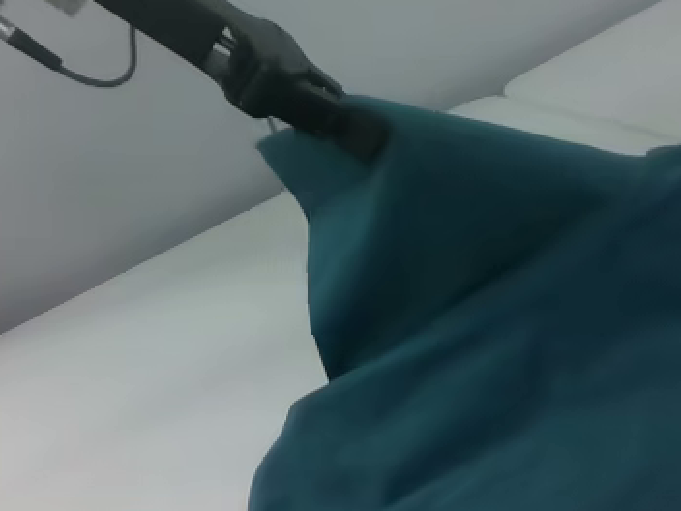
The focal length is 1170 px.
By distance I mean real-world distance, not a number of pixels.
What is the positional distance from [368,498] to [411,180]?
163mm

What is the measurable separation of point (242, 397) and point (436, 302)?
0.390ft

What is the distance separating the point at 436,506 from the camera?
1.618 ft

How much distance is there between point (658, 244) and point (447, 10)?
388 millimetres

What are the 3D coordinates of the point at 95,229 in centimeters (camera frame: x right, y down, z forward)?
(-18.2, -1.9, 86.9)

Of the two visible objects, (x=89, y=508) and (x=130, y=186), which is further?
(x=130, y=186)

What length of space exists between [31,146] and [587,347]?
45.2 cm

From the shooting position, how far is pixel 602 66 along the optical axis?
0.897 m

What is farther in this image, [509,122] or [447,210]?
[509,122]

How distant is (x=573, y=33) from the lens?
38.70 inches

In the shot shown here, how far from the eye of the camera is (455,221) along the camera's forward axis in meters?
0.603

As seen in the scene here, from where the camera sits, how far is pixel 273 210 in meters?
0.866

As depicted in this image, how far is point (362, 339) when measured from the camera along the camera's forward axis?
1.983ft

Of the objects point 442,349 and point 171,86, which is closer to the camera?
point 442,349

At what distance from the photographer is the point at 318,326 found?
1.984 feet

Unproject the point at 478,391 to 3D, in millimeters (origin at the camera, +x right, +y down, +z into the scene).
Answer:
(63, 62, 538)

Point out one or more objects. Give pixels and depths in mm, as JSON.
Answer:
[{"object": "shirt", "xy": [623, 374], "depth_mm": 527}]

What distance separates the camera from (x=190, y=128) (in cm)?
87.2
